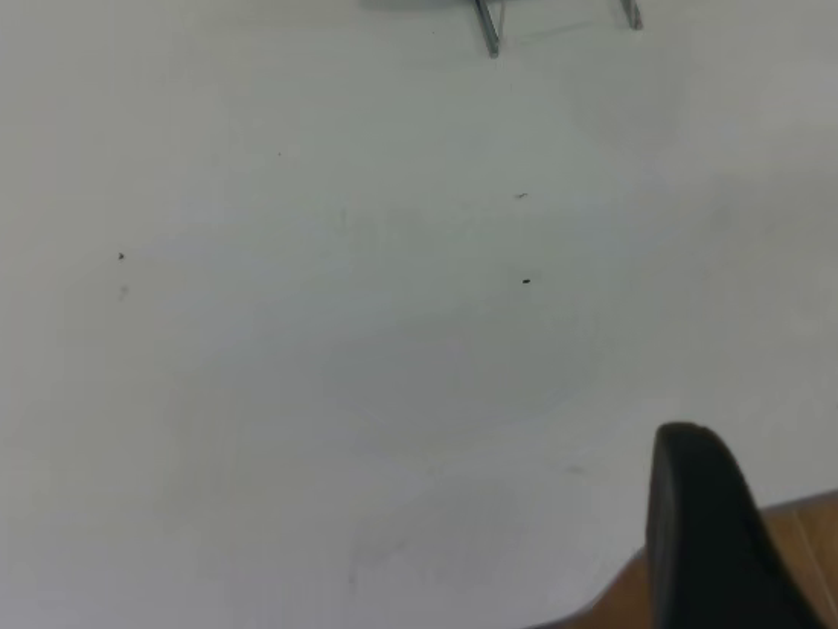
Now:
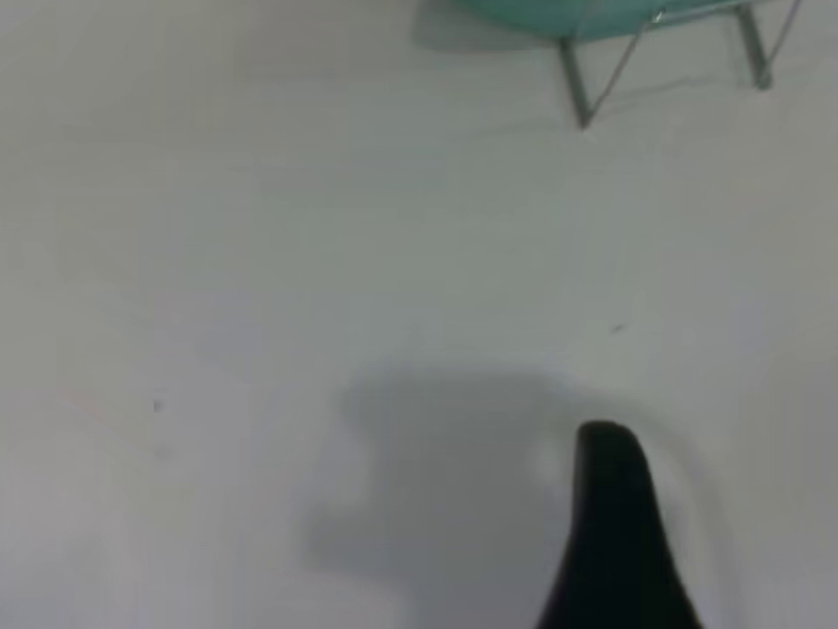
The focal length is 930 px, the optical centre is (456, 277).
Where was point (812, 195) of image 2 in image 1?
[679, 99]
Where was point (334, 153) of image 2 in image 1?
[289, 76]
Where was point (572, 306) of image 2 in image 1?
[480, 180]
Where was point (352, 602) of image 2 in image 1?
[274, 411]
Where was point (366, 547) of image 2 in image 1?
[291, 366]
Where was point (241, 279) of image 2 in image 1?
[202, 164]
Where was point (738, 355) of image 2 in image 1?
[621, 213]
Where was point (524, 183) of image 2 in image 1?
[444, 95]
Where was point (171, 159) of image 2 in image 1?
[155, 82]
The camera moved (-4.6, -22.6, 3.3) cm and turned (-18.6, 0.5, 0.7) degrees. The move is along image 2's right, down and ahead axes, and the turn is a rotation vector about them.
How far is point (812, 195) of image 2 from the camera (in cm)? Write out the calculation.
In image 1: (679, 99)
Lens distortion: small
Corrected for the turn = (679, 99) rotated by (18.6, -0.5, -0.7) degrees = (694, -250)
Parallax in y = -250 - 195 = -445 px
Pixels from centre = -250 - 277 = -527 px
Depth = (focal length * move down - pixels from centre * move ahead) / parallax = (930 * (-22.6) - (-527) * 3.3) / (-445) = (-21018 - (-1739.1)) / (-445) = -19278.9 / (-445) = 43.3 cm
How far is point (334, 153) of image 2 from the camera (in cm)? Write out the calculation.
In image 1: (289, 76)
Lens distortion: small
Corrected for the turn = (289, 76) rotated by (18.6, -0.5, -0.7) degrees = (252, -275)
Parallax in y = -275 - 153 = -428 px
Pixels from centre = -275 - 277 = -552 px
Depth = (focal length * move down - pixels from centre * move ahead) / parallax = (930 * (-22.6) - (-552) * 3.3) / (-428) = (-21018 - (-1821.6)) / (-428) = -19196.4 / (-428) = 44.9 cm
